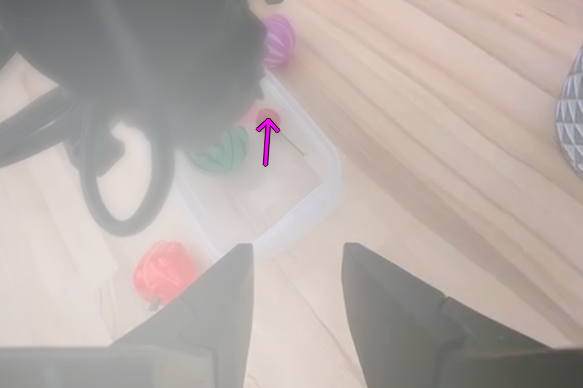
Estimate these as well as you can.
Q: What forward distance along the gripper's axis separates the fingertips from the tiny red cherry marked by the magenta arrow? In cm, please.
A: 30.1cm more.
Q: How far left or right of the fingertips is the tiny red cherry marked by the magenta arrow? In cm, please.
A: Probably 0.9cm left.
